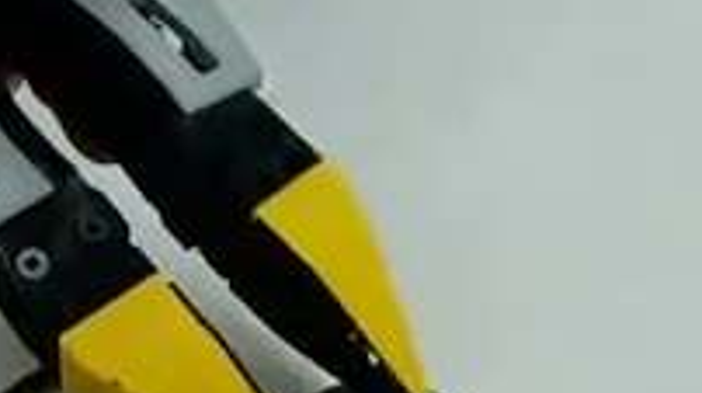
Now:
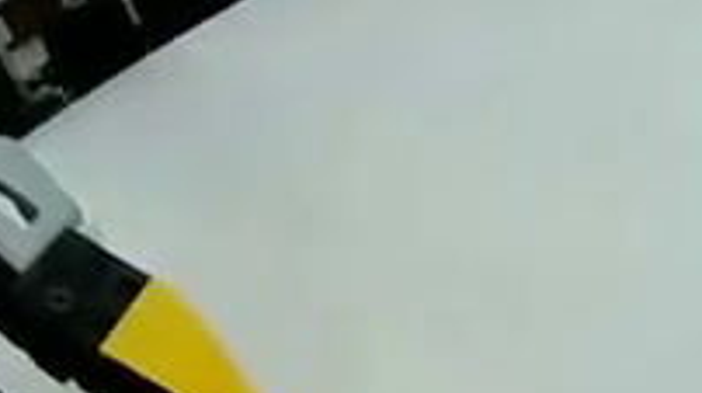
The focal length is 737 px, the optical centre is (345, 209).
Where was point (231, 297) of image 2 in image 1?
hidden
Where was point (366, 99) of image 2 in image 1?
[492, 31]
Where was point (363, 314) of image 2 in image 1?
[468, 248]
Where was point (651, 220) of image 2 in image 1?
out of view
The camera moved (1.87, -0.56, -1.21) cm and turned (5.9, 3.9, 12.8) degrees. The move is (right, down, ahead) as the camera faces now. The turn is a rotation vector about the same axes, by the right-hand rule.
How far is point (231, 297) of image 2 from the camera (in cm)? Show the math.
Match in image 1: hidden, so can't triangulate
Estimated depth ≈ 24.2 cm
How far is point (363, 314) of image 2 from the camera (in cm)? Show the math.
Match in image 1: (468, 248)
Lens distortion: small
With the camera's turn undone = (468, 248) rotated by (-5.9, -3.9, -12.8) degrees = (432, 301)
Shift in x = 432 − 363 = 69 px
Pixels from centre = 432 − 345 = 87 px
Depth = (focal length × move right − pixels from centre × move ahead) ÷ shift = (737 × 1.87 − 87 × (-1.21)) ÷ 69 = (1378.19 − (-105.27)) ÷ 69 = 1483.46 ÷ 69 = 21.5 cm
